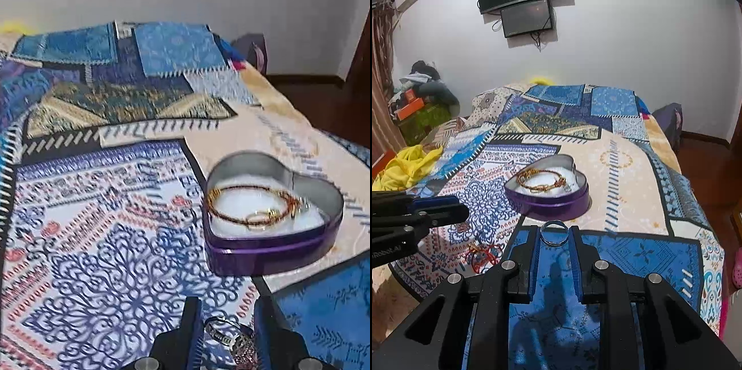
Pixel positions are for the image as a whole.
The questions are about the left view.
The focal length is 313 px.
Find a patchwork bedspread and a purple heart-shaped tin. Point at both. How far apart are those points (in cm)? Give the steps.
Patchwork bedspread: at (78, 257), depth ≈ 20.3 cm
Purple heart-shaped tin: at (276, 252), depth ≈ 18.9 cm
Difference in the image plane ≈ 13.6 cm
Depth difference = 20.3 - 18.9 = 1.4 cm
Distance = sqrt(difference in the image plane^2 + depth difference^2) = sqrt(13.6^2 + 1.4^2) = 13.7 cm
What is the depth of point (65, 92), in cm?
31.1
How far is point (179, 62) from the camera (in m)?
0.624
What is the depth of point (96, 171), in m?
0.263
